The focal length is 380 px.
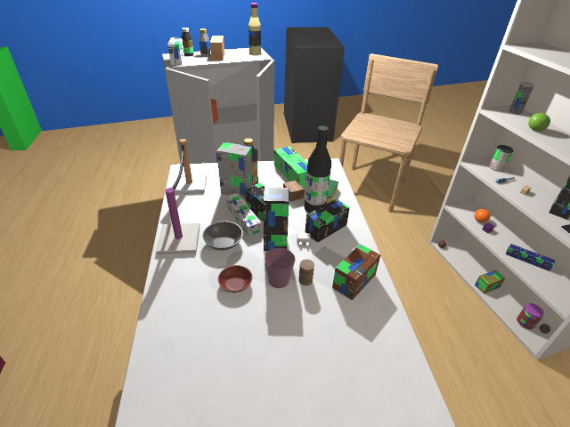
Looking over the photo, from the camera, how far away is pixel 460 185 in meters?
2.045

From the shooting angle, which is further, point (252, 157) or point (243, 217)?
point (252, 157)

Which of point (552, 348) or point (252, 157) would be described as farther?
point (552, 348)

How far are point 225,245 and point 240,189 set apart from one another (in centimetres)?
25.0

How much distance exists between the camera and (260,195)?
1.233 meters

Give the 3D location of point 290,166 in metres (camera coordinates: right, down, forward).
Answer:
(0.021, -0.171, 1.390)

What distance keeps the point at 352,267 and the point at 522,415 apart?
1.158m

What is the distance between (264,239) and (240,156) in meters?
0.304

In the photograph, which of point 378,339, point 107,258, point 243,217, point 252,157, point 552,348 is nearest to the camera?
point 378,339

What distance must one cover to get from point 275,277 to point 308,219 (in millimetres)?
246

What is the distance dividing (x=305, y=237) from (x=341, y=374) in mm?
430

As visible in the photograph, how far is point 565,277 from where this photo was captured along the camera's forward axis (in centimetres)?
171.0

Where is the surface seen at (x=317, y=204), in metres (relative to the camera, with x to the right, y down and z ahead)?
(0.108, -0.031, 1.258)

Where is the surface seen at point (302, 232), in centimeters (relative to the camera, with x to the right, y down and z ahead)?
(5.5, 6.1, 121.4)

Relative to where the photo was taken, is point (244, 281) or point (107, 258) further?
point (107, 258)

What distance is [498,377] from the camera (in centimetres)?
164.8

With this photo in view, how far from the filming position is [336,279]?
1.013m

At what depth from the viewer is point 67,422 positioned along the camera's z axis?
1.456 meters

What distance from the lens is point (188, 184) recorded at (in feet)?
4.512

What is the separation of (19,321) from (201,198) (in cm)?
120.6

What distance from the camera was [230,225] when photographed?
3.907 feet

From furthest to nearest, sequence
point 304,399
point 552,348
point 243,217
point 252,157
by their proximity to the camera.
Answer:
1. point 552,348
2. point 252,157
3. point 243,217
4. point 304,399

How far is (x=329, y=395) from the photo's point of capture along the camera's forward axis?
2.666 ft
